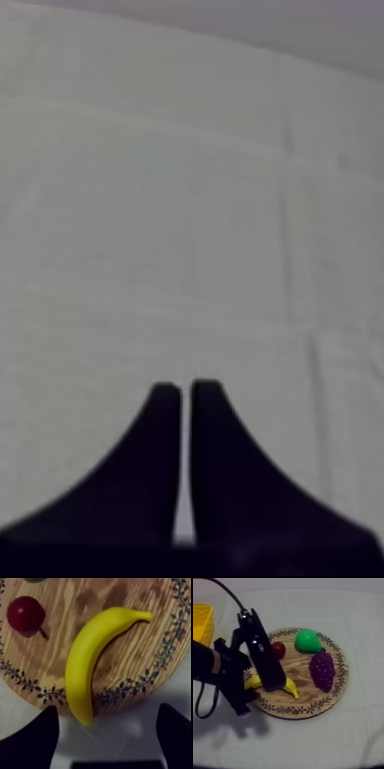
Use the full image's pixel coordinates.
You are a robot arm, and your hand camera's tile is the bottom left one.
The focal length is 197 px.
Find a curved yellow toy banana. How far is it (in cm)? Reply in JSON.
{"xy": [92, 664], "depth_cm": 23.2}
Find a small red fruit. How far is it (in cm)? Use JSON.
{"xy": [26, 615], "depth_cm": 23.8}
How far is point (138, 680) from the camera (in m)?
0.246
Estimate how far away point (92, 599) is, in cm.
26.6
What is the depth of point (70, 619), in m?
0.270
